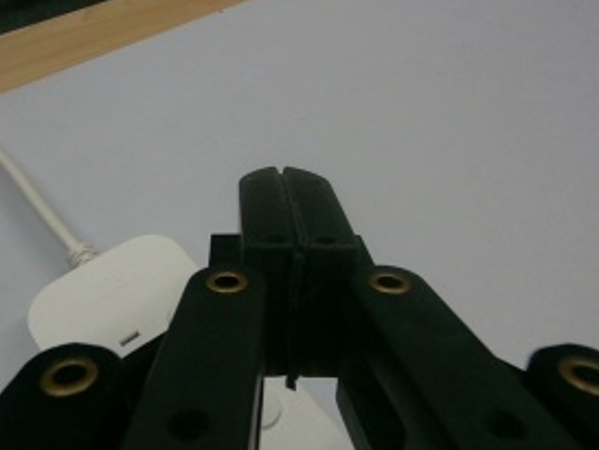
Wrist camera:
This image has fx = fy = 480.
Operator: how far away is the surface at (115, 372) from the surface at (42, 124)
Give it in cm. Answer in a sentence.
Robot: It comes to 26.8cm.
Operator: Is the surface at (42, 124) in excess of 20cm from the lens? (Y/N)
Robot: Y
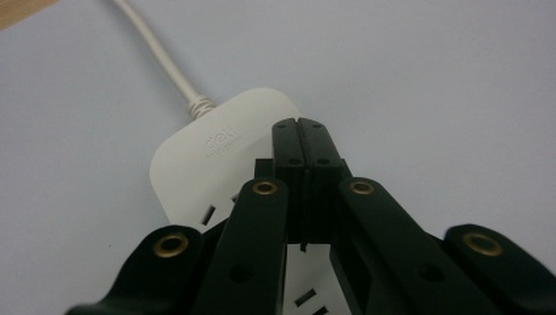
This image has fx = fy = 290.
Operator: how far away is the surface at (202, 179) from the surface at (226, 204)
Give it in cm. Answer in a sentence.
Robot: It comes to 1.4cm.
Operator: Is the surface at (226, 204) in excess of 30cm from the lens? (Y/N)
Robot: N
